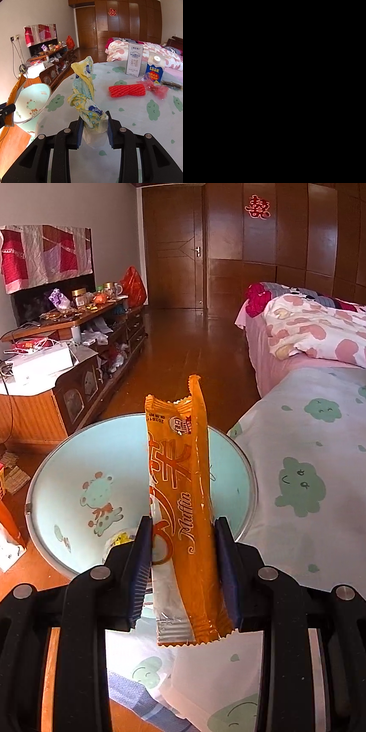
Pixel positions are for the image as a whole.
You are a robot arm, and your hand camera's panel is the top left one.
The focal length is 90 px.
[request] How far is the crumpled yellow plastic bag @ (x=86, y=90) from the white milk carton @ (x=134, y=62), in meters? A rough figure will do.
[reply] 0.25
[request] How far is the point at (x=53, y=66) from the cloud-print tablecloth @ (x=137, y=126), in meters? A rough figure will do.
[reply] 1.39
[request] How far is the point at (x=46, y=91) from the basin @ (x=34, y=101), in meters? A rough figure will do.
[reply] 0.11
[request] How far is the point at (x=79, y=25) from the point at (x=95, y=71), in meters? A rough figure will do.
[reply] 3.90
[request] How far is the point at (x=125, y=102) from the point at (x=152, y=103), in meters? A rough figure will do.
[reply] 0.08
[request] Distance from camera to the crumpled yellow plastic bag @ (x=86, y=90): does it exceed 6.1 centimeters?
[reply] Yes
